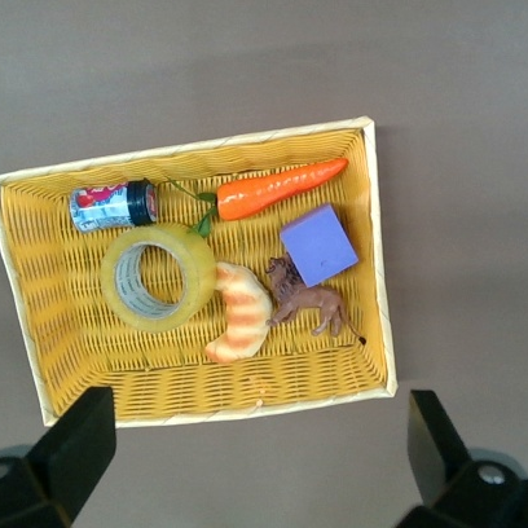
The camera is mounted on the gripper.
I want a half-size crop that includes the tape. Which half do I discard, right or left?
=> right
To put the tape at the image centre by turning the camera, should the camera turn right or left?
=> left
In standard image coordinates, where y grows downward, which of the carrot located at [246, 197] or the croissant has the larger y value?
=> the croissant
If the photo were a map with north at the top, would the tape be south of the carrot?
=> yes
